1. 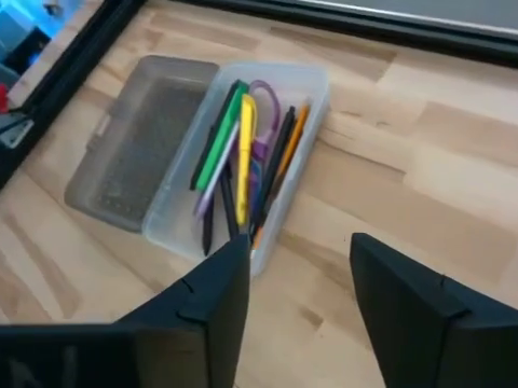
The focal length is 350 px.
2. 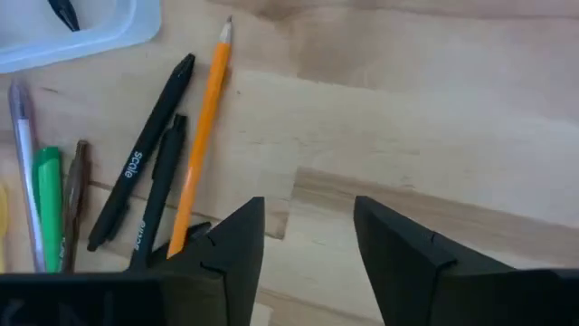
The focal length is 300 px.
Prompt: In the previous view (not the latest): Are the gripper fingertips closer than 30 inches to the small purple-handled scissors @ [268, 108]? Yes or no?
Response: yes

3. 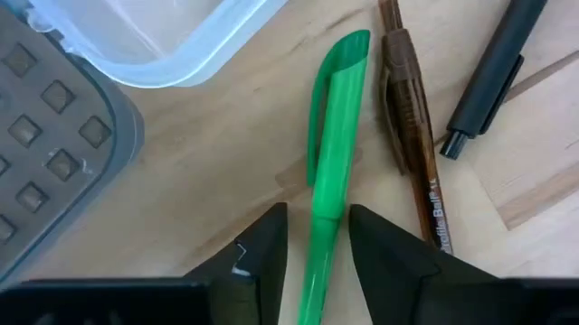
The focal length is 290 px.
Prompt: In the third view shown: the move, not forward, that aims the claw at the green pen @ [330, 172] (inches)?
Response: right by 0.1 inches; up by 0.8 inches

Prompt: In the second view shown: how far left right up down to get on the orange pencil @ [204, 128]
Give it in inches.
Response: left by 2.2 inches; up by 0.7 inches

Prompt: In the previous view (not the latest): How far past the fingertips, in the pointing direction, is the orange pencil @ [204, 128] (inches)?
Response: around 2.3 inches

